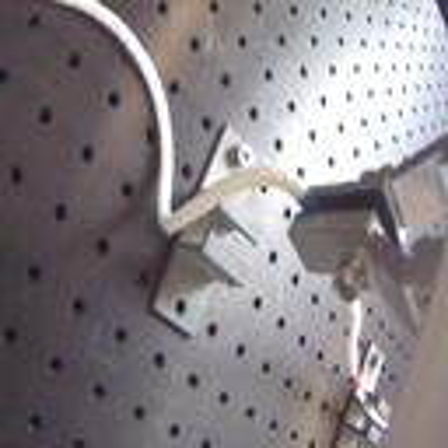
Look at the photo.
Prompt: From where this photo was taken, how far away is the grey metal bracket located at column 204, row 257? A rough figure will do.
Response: approx. 0.17 m

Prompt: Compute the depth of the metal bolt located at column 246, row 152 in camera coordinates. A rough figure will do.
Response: approx. 0.21 m

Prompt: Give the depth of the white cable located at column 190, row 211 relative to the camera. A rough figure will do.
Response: approx. 0.17 m

